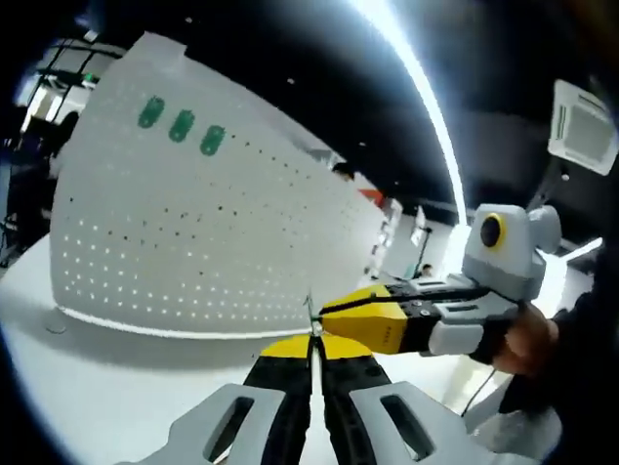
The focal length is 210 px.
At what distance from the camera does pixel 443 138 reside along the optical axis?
1.944 metres

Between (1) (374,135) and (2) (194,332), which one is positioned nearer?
(2) (194,332)

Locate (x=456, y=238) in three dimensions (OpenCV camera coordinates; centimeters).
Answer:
(375.2, 14.1, 434.5)

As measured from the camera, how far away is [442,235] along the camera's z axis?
181.60 inches

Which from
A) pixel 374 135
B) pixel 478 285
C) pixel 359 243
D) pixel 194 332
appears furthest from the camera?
pixel 374 135

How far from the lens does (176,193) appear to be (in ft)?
0.768

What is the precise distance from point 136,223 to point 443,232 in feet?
18.984

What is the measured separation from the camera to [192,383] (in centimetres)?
19.2

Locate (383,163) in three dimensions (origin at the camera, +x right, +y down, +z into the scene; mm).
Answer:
(1332, -1256, 3463)

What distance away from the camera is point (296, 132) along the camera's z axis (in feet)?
9.541

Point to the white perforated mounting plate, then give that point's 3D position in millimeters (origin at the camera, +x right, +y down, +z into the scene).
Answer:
[210, 232], at (-146, 0, 282)

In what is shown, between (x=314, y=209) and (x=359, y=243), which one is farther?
(x=359, y=243)

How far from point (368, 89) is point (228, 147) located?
2.441 meters

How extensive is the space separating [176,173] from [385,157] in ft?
11.723

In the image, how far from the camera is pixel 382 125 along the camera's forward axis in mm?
2509

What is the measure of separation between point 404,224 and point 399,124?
3.268m

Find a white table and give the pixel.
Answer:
[113, 388]

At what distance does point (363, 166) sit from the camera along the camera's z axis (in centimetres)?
372.4

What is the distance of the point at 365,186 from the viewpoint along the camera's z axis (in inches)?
167.51
